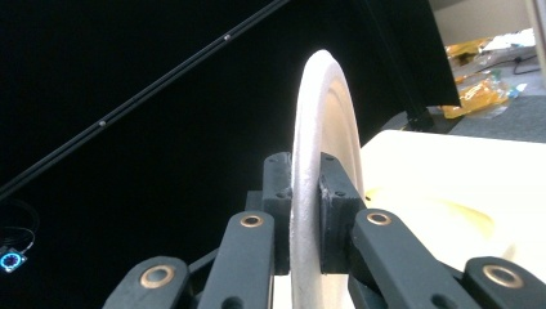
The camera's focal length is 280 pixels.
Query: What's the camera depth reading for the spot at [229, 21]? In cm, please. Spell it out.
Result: one hundred eighteen centimetres
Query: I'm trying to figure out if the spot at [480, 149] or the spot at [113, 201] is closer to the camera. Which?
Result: the spot at [480, 149]
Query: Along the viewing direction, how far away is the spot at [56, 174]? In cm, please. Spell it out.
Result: one hundred eight centimetres
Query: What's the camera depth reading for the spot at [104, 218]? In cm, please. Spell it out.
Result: one hundred seventeen centimetres
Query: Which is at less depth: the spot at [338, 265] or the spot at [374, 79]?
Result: the spot at [338, 265]
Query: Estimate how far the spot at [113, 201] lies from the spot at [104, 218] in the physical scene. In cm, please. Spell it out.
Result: eight centimetres
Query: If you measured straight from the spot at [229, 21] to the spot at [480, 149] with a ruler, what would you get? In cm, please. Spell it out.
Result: one hundred five centimetres
